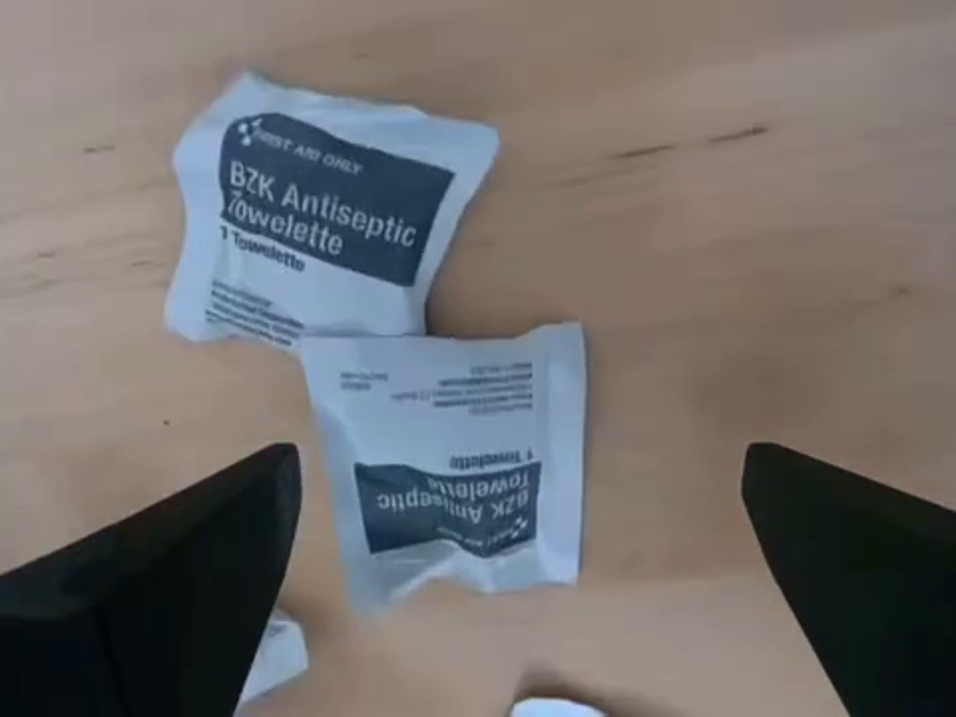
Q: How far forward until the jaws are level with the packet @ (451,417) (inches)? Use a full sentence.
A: The gripper's remaining advance to be level with the packet @ (451,417) is 0.3 in.
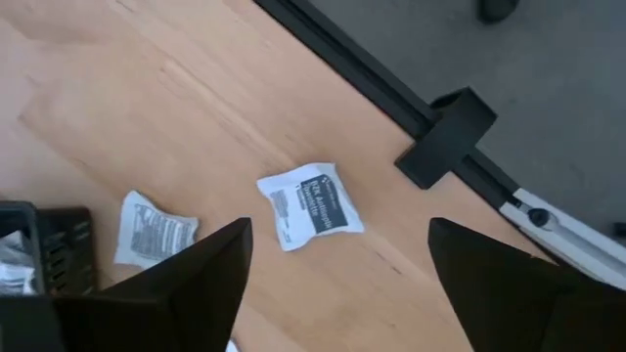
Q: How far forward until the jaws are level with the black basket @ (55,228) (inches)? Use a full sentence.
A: The gripper's remaining advance to be level with the black basket @ (55,228) is 1.9 in.
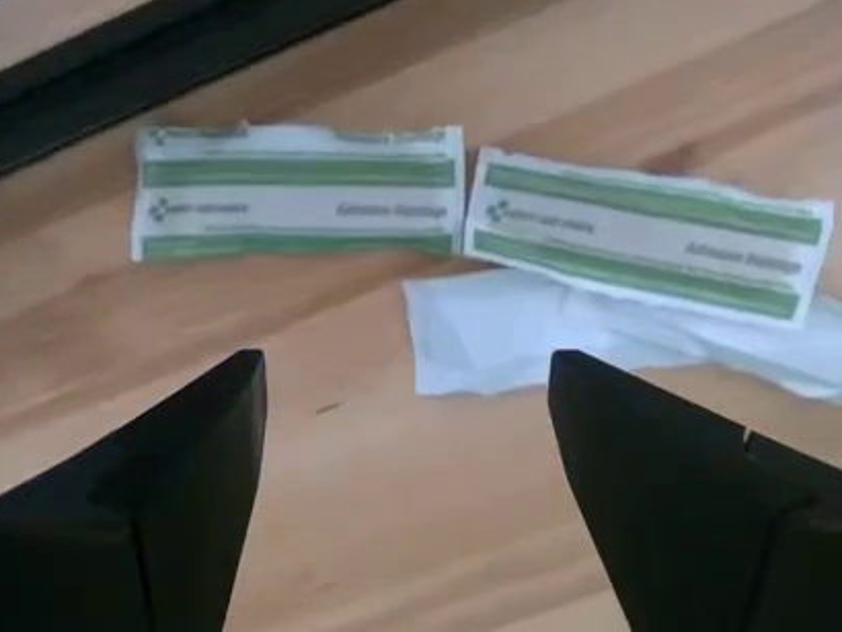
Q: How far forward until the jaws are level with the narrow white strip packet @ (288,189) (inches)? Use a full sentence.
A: The gripper's remaining advance to be level with the narrow white strip packet @ (288,189) is 2.7 in.
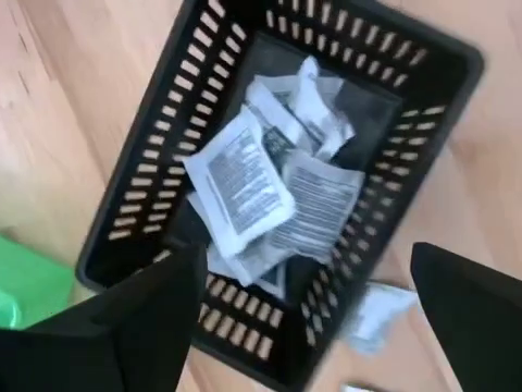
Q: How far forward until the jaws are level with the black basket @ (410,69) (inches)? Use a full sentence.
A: The gripper's remaining advance to be level with the black basket @ (410,69) is 2.5 in.
